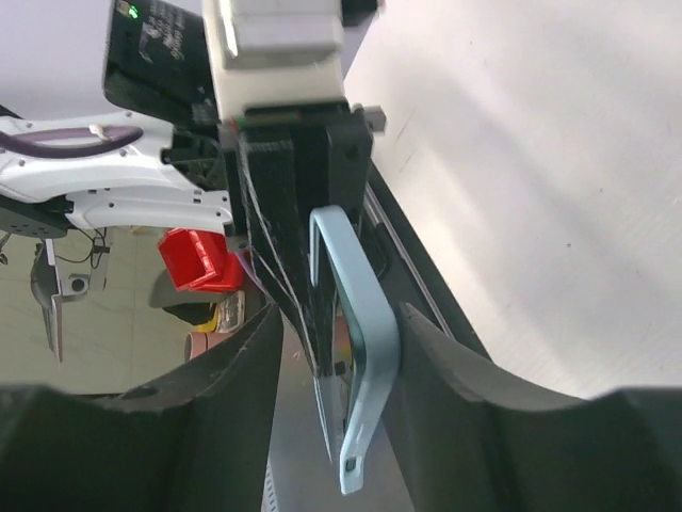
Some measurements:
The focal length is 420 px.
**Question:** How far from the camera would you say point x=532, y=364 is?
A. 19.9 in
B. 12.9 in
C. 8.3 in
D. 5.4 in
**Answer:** B. 12.9 in

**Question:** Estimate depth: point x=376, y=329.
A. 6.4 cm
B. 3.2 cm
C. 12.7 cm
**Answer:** C. 12.7 cm

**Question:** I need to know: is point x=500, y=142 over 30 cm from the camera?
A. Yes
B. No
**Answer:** A. Yes

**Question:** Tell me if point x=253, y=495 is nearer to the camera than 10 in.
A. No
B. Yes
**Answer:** B. Yes

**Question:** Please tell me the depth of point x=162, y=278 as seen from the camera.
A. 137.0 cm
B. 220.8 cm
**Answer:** B. 220.8 cm

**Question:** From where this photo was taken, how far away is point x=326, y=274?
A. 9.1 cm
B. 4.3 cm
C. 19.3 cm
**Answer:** C. 19.3 cm

